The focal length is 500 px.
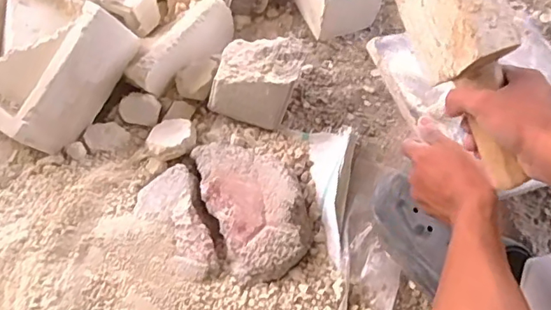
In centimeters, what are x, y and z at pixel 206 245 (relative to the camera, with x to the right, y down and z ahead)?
(-8.2, 10.8, 59.6)

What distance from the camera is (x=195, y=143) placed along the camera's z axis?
668mm

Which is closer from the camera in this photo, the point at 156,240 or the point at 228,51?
the point at 156,240

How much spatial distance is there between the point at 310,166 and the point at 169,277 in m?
0.234

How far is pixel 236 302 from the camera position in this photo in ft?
1.891

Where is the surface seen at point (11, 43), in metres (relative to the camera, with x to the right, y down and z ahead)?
(-0.356, -0.150, 0.672)

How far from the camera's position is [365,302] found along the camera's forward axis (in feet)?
1.988

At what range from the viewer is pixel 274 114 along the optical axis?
686mm

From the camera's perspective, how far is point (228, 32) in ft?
2.443

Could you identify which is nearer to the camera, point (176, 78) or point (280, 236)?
point (280, 236)

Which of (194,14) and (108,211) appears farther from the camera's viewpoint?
(194,14)

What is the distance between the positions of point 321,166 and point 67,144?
1.123ft

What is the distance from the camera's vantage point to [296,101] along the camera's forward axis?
729 mm

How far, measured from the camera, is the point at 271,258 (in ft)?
1.929

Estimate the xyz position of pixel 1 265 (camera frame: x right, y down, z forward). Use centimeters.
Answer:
(-31.5, 12.7, 57.5)

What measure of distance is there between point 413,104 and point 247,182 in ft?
0.725

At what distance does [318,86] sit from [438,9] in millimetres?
309

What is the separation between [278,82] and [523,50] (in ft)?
1.063

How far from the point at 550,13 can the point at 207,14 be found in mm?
522

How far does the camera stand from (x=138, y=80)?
26.43 inches

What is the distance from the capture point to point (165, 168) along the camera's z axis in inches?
26.20
